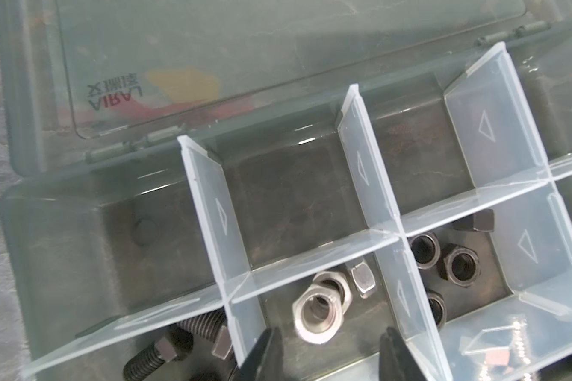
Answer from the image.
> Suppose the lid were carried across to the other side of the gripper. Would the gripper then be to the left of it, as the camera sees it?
yes
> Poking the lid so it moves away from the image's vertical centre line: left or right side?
right
